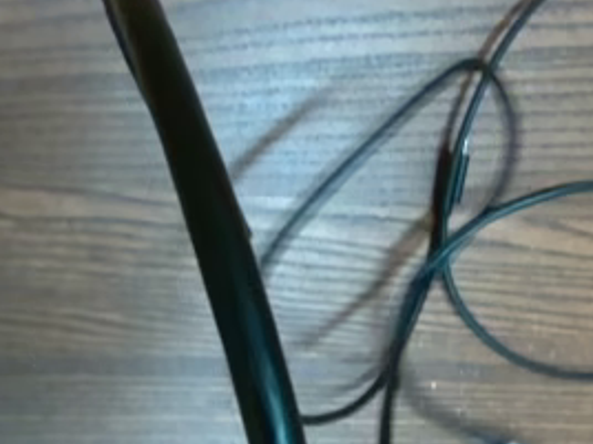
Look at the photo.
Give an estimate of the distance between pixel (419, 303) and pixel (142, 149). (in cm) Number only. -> 14.3
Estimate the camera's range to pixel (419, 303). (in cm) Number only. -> 33.6
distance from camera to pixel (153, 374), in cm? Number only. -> 31.4
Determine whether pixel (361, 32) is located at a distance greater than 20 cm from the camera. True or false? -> true
